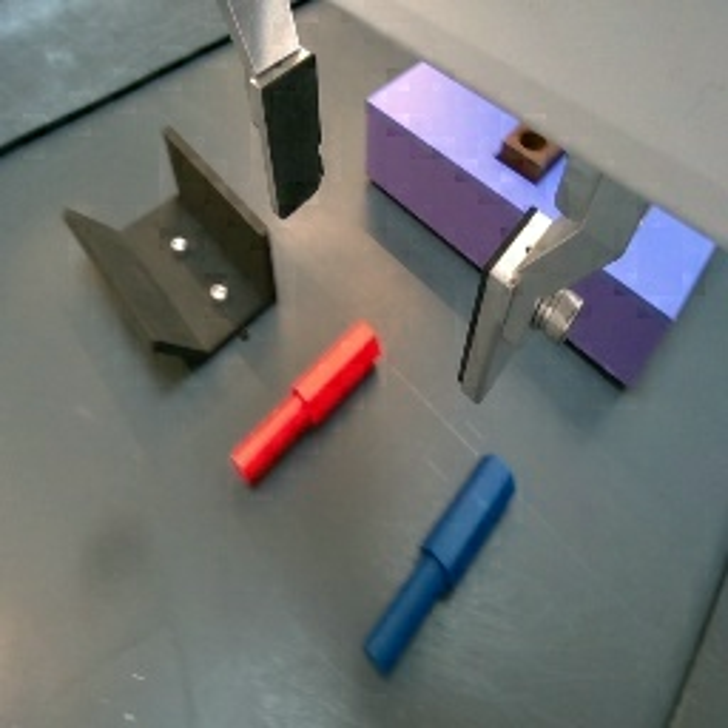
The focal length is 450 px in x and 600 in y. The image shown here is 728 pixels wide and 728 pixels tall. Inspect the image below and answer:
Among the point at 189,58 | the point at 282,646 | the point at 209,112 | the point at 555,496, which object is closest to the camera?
the point at 282,646

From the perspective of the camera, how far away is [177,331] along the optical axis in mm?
274

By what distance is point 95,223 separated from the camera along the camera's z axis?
312mm

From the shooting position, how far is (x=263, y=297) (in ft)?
0.999

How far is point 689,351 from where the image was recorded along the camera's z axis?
11.65 inches

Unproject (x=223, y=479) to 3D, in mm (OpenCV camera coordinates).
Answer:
(-75, 49, 250)

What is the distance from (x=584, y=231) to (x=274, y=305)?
0.242 metres

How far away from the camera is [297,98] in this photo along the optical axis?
158mm

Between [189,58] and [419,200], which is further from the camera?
[189,58]

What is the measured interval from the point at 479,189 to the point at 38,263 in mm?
320

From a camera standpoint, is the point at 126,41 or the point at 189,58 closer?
the point at 126,41

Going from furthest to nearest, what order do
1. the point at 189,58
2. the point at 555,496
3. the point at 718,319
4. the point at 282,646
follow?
the point at 189,58 > the point at 718,319 > the point at 555,496 > the point at 282,646

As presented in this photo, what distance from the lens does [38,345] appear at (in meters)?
0.291

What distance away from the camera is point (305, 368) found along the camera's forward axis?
286 millimetres

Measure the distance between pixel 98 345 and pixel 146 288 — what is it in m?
0.043

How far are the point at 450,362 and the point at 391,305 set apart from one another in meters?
0.053

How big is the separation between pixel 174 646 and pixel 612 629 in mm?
213

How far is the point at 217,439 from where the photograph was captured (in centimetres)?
26.1

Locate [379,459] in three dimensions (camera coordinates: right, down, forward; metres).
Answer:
(0.014, 0.042, 0.257)

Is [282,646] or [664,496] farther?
[664,496]

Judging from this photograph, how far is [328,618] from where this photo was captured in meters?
0.217

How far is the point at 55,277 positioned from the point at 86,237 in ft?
0.195

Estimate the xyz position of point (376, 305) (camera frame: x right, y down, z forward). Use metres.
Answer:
(0.015, -0.030, 0.311)
